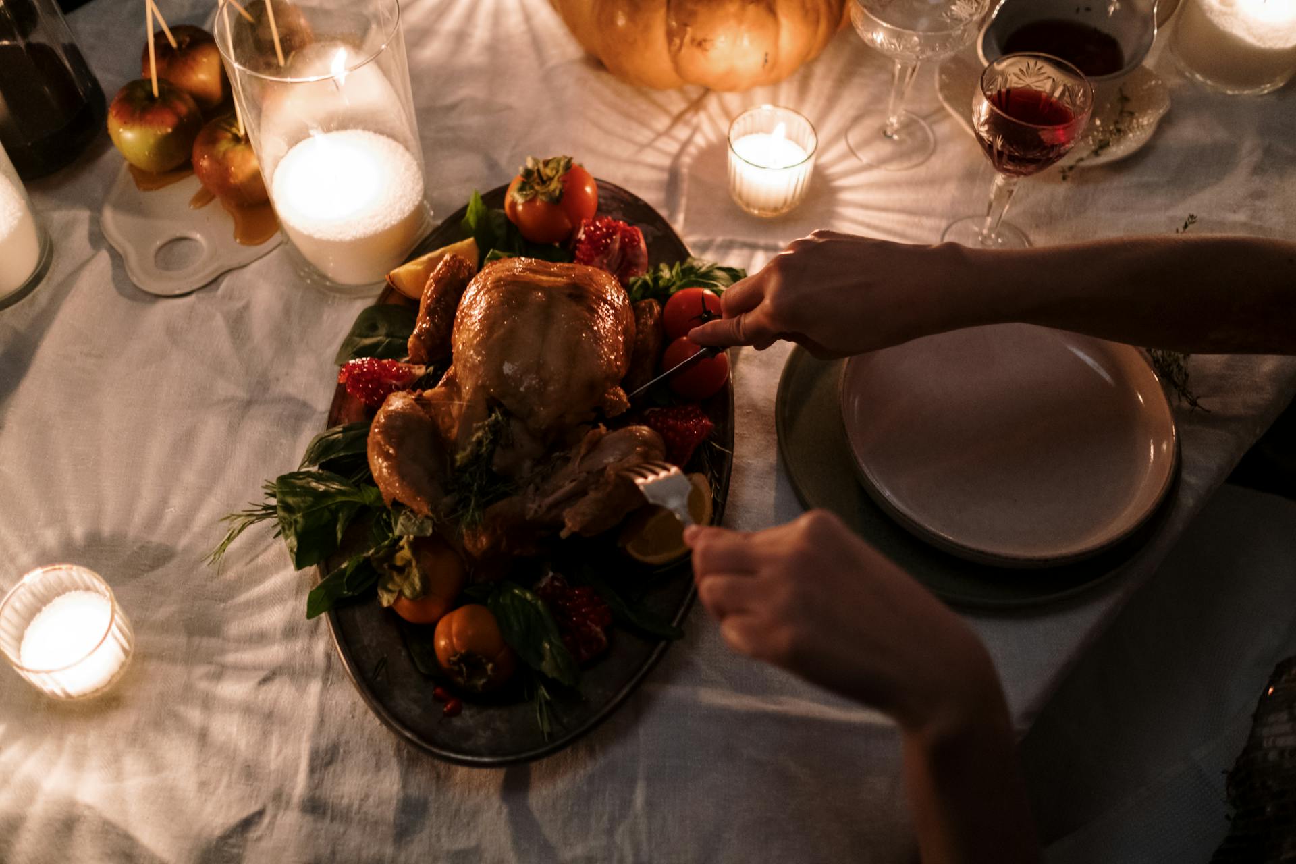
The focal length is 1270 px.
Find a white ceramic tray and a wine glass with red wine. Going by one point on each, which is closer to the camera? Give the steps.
White ceramic tray: at (167, 225), depth: about 98.1 cm
Wine glass with red wine: at (1021, 136), depth: about 83.4 cm
Comparison: 83.4 < 98.1
Closer: wine glass with red wine
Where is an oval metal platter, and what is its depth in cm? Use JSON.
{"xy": [611, 678], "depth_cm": 76.5}
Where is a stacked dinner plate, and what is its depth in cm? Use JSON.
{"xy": [989, 448], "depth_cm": 83.1}
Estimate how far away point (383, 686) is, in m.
0.762
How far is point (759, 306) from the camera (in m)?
0.773
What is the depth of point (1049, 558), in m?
0.771
